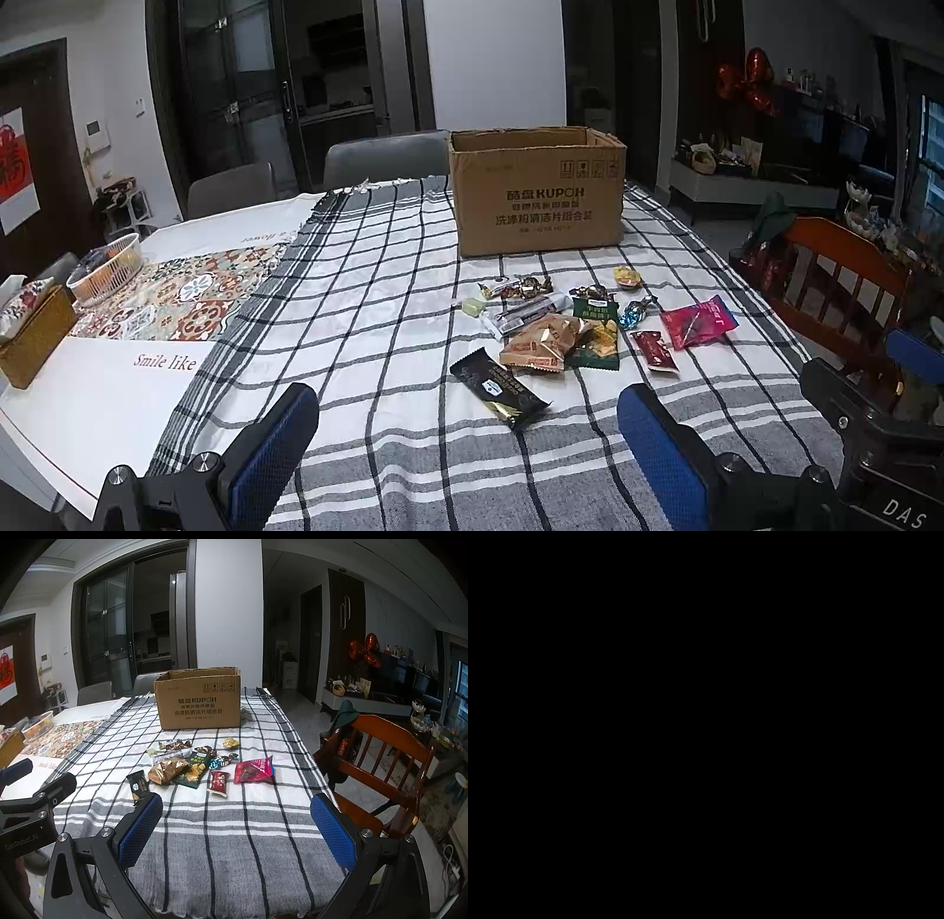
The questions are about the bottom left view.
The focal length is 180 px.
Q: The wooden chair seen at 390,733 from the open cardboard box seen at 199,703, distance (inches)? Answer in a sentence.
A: It's about 22.7 inches.
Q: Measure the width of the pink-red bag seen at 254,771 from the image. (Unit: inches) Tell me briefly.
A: Around 1.6 inches, I'd say.
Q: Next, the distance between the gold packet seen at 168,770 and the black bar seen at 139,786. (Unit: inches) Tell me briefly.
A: Somewhere around 2.7 inches.
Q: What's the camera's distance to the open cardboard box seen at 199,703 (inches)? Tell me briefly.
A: About 18.3 inches from the camera.
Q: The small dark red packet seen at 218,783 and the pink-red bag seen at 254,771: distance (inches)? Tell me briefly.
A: Around 2.7 inches, point to point.
